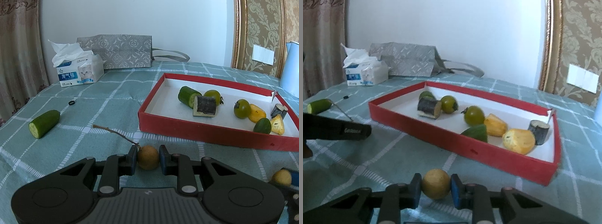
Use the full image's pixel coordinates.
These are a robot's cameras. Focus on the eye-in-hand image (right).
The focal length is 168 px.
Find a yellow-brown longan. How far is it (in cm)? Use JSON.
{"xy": [435, 183], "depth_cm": 12.4}
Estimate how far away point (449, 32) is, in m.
0.716
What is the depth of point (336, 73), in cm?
98.2
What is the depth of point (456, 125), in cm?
28.2
